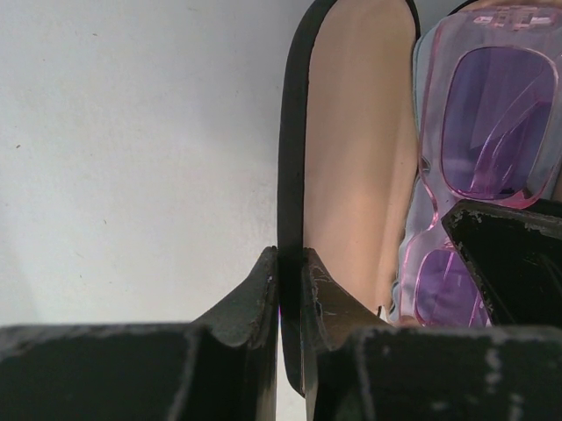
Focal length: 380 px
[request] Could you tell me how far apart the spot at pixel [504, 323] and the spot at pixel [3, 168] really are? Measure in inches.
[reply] 10in
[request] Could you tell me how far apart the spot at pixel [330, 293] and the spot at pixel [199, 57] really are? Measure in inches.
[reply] 5in
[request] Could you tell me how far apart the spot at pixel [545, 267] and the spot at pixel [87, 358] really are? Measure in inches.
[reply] 5in
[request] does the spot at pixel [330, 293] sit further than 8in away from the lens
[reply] nope
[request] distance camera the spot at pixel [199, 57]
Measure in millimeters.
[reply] 159mm
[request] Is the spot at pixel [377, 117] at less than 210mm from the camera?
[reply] yep
